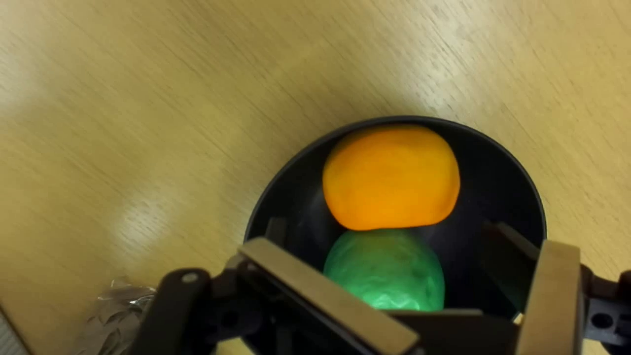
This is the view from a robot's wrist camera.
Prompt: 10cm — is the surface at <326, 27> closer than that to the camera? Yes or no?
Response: no

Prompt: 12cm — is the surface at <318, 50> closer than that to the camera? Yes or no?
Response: no

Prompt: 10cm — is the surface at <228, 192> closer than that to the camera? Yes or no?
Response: no

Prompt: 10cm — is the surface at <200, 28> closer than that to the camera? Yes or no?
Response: no

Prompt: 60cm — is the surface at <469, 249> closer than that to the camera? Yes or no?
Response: yes

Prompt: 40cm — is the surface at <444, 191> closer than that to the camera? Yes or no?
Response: yes

